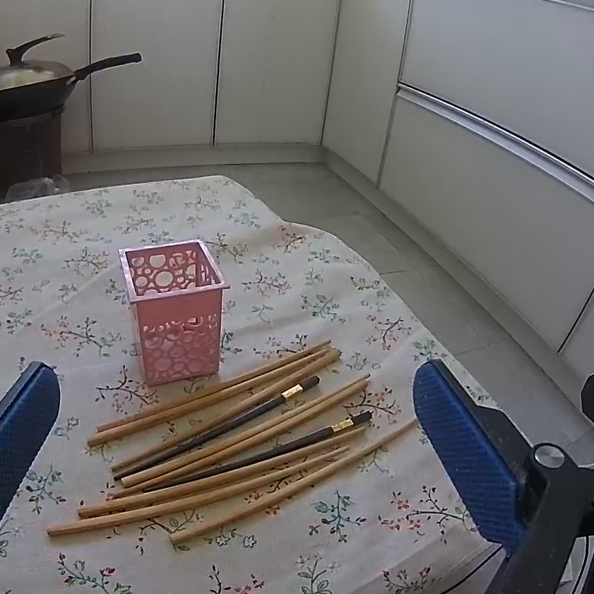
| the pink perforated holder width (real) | 7.3 centimeters. |
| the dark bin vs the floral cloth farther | The dark bin. |
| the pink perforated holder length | 12.3 centimeters. |
